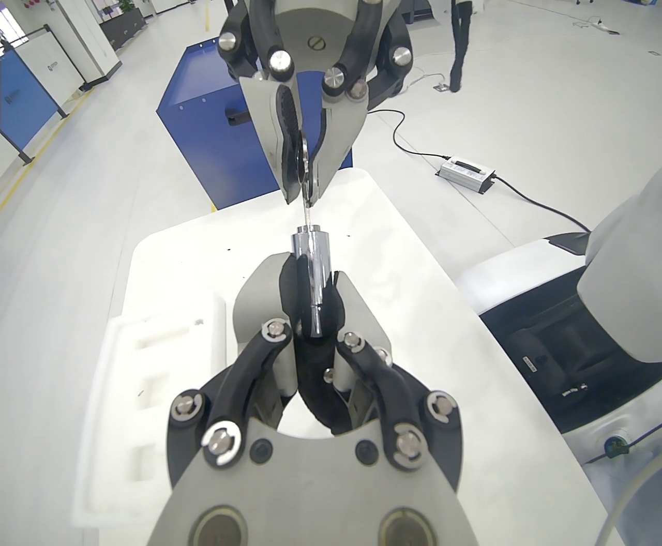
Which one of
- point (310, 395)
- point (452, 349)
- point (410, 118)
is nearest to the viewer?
point (310, 395)

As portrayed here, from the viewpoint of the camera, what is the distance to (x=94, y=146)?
2612 millimetres

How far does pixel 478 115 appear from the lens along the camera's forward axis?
1743 mm

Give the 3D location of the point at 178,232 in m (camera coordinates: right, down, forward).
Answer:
(-0.335, -0.108, 0.591)

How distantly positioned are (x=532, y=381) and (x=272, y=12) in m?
0.84

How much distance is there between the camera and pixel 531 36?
2427mm

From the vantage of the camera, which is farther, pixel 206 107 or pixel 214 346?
pixel 206 107

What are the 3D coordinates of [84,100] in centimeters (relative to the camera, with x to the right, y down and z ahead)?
(-412.4, -313.6, 396.4)

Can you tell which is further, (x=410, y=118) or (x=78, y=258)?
(x=410, y=118)

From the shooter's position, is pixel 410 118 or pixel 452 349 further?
pixel 410 118

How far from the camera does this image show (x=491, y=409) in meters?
0.30

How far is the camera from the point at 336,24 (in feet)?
0.32

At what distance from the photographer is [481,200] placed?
1.29 meters

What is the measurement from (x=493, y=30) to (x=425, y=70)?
146.1 centimetres

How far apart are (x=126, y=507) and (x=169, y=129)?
65.4 centimetres

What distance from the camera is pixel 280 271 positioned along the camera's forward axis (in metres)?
0.11

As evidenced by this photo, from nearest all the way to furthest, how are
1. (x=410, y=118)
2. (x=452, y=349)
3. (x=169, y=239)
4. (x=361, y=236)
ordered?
1. (x=452, y=349)
2. (x=361, y=236)
3. (x=169, y=239)
4. (x=410, y=118)

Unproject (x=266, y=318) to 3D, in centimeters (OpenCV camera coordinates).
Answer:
(-2.0, 1.7, 9.9)

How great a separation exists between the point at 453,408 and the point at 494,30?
4427 mm

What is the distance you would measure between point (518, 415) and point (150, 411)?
1.594 ft

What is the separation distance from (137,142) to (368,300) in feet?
10.14

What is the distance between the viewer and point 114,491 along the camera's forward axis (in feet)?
0.92

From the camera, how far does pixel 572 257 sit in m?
0.65
